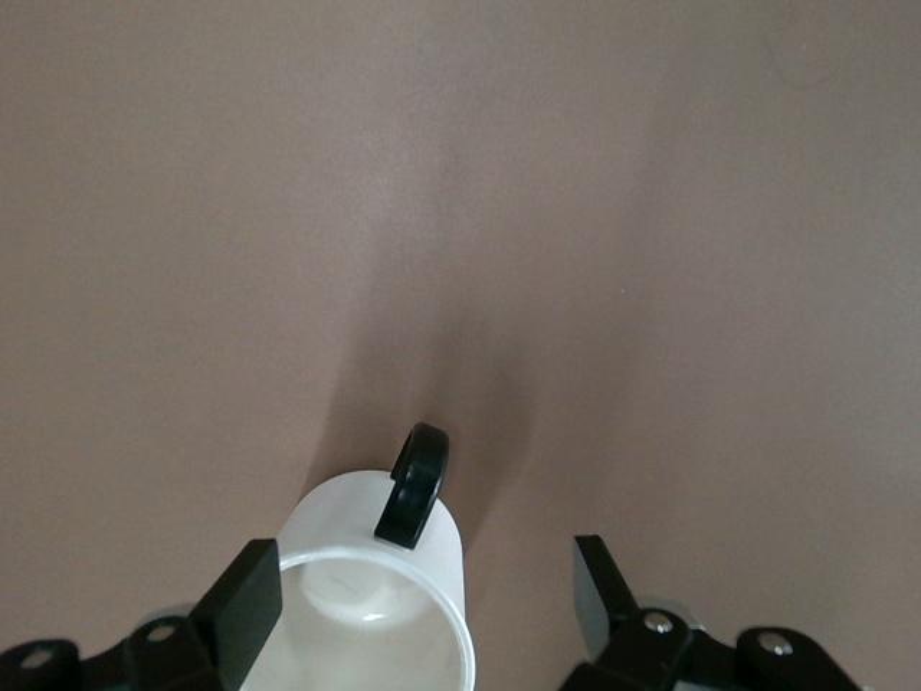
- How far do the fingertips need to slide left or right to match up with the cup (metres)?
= 0.024 left
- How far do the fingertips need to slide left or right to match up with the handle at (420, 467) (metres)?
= 0.005 left
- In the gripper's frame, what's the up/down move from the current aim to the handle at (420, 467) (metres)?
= 0.010 up
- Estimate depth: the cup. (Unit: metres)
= 0.204
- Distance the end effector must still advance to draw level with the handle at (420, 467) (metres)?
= 0.046
